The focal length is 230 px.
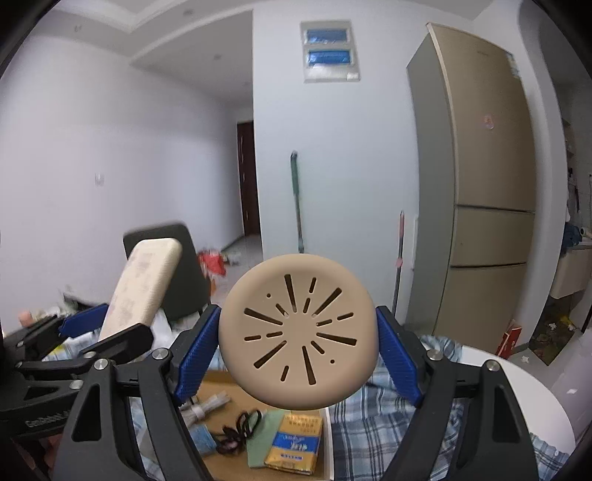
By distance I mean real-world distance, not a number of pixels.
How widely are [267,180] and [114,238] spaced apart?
1375 millimetres

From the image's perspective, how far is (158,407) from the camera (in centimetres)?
4.6

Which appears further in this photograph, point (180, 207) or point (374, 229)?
point (180, 207)

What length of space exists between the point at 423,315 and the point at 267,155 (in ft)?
4.13

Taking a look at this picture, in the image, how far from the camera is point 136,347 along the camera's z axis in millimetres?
103

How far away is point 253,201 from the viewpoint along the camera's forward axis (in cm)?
406.0

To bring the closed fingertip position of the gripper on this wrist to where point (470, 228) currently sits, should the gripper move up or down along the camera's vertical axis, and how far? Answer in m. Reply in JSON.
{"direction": "up", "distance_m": 0.109}

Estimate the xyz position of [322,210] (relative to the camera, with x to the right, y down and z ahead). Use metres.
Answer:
(0.159, -0.208, 1.281)

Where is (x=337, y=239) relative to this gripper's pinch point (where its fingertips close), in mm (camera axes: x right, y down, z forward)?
(249, -83, 1181)

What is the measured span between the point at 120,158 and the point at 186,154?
106.5 centimetres

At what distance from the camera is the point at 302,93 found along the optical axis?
1.10 meters

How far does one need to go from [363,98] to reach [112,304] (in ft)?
4.54

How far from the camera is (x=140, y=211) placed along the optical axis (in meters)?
1.74

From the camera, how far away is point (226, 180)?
349.2cm

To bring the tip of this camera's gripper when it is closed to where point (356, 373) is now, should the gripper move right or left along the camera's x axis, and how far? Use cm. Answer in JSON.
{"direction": "right", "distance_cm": 2.6}

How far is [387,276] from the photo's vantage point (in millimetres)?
1318

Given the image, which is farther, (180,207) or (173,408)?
(180,207)

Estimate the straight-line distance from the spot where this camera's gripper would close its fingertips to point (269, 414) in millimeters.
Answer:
249

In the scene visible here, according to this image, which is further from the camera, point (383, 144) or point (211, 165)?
point (211, 165)

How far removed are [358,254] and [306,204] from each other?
42.1 cm

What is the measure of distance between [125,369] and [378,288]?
1.43m

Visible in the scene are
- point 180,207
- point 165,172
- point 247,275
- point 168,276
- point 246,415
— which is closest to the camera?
point 247,275

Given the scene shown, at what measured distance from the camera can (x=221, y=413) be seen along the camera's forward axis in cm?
25.9

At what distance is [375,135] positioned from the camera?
110.5 cm

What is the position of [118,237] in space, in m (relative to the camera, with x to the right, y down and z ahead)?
(-1.484, -0.080, 1.491)

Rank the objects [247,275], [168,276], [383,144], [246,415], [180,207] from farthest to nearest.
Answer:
1. [180,207]
2. [383,144]
3. [246,415]
4. [168,276]
5. [247,275]

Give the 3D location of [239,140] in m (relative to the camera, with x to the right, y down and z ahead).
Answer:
(-1.017, -1.962, 3.772)
